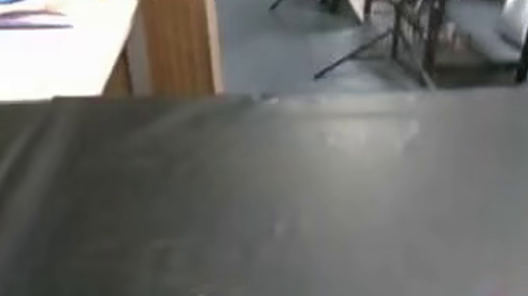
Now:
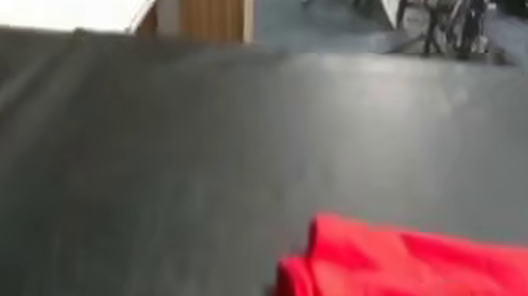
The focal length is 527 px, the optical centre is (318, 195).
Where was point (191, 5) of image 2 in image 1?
[158, 38]
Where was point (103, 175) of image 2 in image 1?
[96, 249]
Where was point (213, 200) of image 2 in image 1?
[197, 262]
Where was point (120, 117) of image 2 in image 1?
[105, 187]
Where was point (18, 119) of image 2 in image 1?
[13, 200]
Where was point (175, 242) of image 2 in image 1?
out of view
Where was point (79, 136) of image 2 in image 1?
[70, 212]
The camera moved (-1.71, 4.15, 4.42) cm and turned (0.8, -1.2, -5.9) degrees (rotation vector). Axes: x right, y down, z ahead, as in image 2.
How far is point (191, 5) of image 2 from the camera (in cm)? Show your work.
Same point in image 1: (158, 38)
Lens distortion: small
Without the rotation = (158, 38) rotated by (-0.8, 1.2, 5.9) degrees = (187, 32)
Parallax in y = 32 − 5 = 27 px
Pixels from centre = 32 − 195 = -163 px
Depth = (focal length × move down − pixels from centre × move ahead) / parallax = (527 × 4.15 − (-163) × 4.42) / 27 = (2187.05 − (-720.46)) / 27 = 2907.51 / 27 = 107.7 cm
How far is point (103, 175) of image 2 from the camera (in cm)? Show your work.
Same point in image 1: (96, 249)
Lens distortion: small
Without the rotation = (96, 249) rotated by (-0.8, 1.2, 5.9) degrees = (104, 234)
Parallax in y = 234 − 175 = 59 px
Pixels from centre = 234 − 195 = 39 px
Depth = (focal length × move down − pixels from centre × move ahead) / parallax = (527 × 4.15 − 39 × 4.42) / 59 = (2187.05 − 172.38) / 59 = 2014.67 / 59 = 34.1 cm
